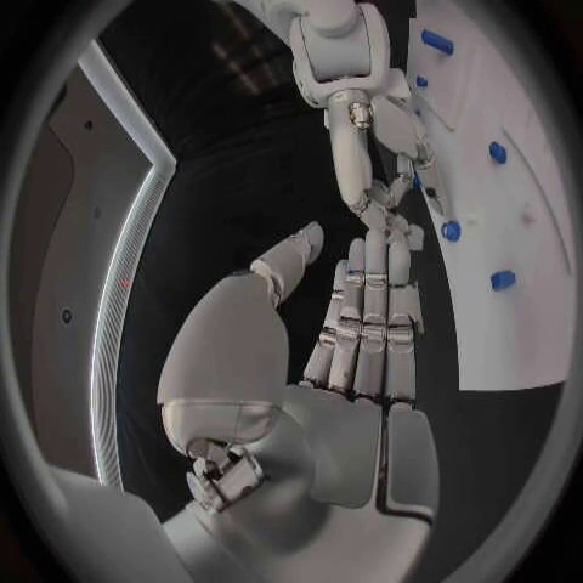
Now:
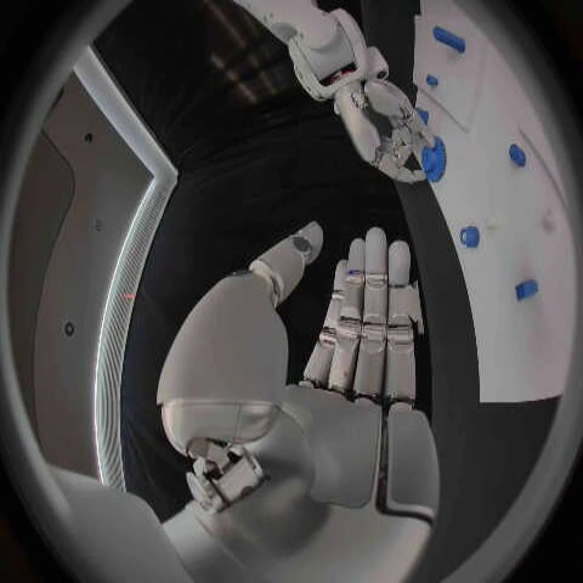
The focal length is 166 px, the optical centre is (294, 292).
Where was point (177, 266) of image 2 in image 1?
[176, 254]
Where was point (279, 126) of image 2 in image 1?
[280, 118]
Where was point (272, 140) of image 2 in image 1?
[273, 131]
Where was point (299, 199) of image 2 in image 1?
[298, 192]
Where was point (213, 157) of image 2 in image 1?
[212, 146]
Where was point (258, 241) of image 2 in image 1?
[256, 231]
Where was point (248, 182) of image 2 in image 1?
[247, 173]
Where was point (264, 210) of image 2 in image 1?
[263, 201]
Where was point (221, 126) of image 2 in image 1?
[222, 116]
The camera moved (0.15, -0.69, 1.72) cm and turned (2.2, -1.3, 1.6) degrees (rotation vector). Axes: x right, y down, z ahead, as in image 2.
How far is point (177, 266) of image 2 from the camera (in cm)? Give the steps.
In image 1: (176, 254)
Lens distortion: too large to triangulate
Depth by eye ≈ 86.5 cm
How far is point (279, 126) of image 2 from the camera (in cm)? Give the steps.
In image 1: (280, 118)
Lens distortion: small
With the camera's turn undone = (280, 118) rotated by (-2.2, 1.3, -1.6) degrees = (280, 132)
Parallax in y = 132 − 126 = 6 px, too small to triangulate
Depth by eye ≈ 107.4 cm
